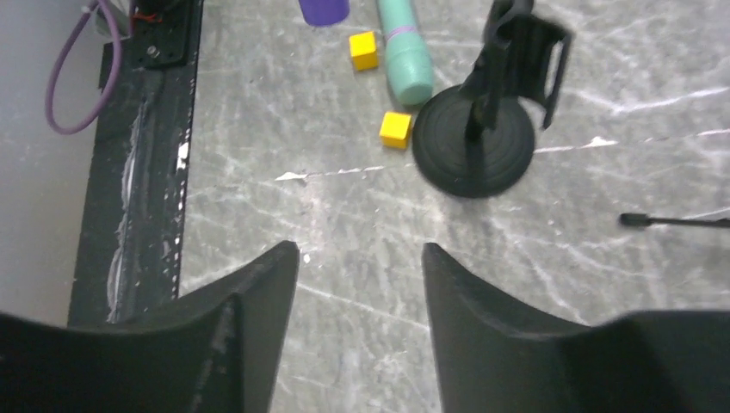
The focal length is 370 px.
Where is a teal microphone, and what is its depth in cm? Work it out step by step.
Location: (409, 69)
Opposite edges: (386, 53), (427, 48)
Span in the image = √((427 - 386)² + (53 - 48)²) = 41 px
True span ≈ 4.0 cm
Distance from the camera = focal length × true span / span in the image = 370 × 4.0 / 41 = 36.1 cm
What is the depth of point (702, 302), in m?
0.30
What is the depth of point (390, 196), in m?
0.36
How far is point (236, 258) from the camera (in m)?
0.37
